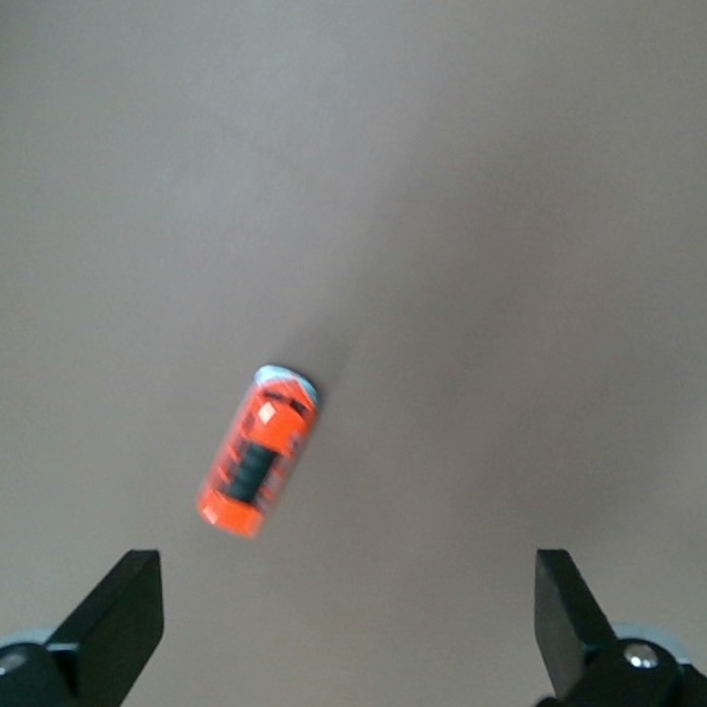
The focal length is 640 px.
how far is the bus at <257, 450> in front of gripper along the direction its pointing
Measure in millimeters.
300 millimeters.
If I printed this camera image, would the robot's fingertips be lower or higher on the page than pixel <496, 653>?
Higher.
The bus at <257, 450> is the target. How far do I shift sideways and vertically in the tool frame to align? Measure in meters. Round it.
0.09 meters to the left, 0.06 meters down.
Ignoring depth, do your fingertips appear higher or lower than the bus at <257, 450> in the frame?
Lower.
